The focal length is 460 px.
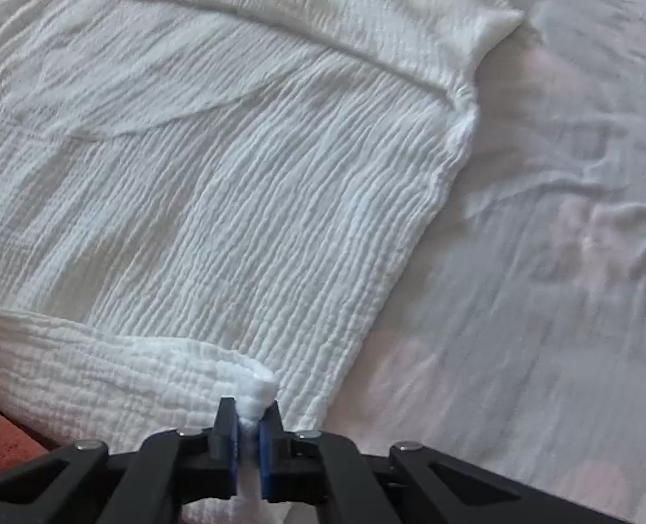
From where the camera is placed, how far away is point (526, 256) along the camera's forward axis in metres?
0.27

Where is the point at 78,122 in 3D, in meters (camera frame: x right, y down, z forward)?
(-0.164, -0.100, 0.277)

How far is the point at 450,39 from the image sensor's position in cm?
35.0

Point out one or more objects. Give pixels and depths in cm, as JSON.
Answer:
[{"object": "bed", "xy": [568, 257], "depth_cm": 27.6}]

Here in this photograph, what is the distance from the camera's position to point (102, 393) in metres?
0.15

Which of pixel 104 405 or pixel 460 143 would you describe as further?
pixel 460 143

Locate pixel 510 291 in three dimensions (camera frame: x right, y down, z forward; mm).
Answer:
(112, 16, 260)

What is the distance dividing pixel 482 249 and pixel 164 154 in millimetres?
202

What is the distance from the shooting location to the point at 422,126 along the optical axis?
0.971ft

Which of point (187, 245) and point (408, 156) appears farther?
point (408, 156)

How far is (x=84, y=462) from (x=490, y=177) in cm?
28.9

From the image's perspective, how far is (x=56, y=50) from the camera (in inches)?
12.51

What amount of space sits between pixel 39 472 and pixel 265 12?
359mm

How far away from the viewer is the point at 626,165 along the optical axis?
1.061 feet

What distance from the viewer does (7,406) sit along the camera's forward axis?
5.87 inches

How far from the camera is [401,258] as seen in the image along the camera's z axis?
0.25 meters

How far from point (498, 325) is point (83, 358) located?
213 mm
